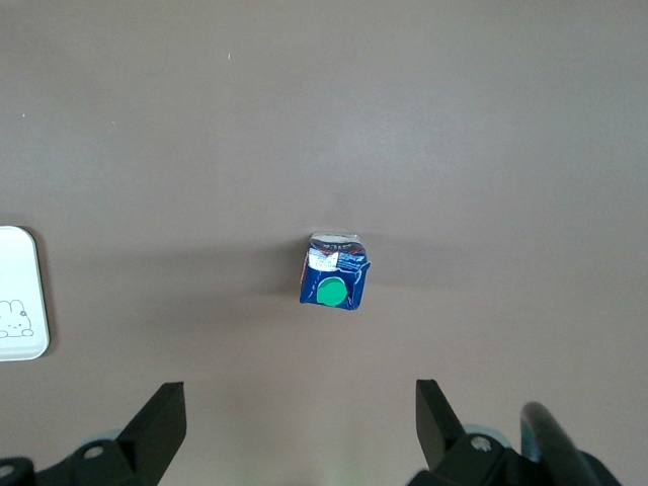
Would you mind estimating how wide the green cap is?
Around 1.3 inches.
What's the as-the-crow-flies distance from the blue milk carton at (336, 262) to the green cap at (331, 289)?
Around 1.2 inches.
